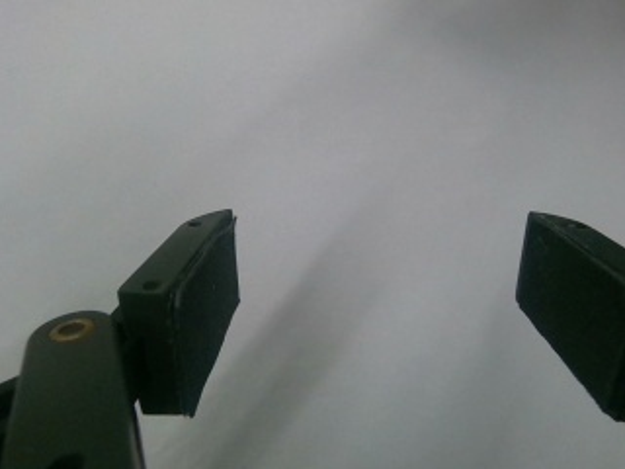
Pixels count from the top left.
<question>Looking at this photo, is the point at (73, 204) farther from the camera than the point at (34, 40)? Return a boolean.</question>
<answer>false</answer>
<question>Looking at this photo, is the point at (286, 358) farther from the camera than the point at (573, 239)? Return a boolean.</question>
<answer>true</answer>
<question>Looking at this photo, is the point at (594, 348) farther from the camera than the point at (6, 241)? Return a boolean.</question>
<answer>false</answer>
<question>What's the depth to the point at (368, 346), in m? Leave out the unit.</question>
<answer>0.145</answer>
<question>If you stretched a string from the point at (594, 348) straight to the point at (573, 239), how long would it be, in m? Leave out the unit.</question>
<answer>0.021</answer>
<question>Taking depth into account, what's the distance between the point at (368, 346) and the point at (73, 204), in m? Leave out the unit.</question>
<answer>0.118</answer>
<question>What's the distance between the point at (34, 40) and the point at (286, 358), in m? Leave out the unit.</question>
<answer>0.173</answer>
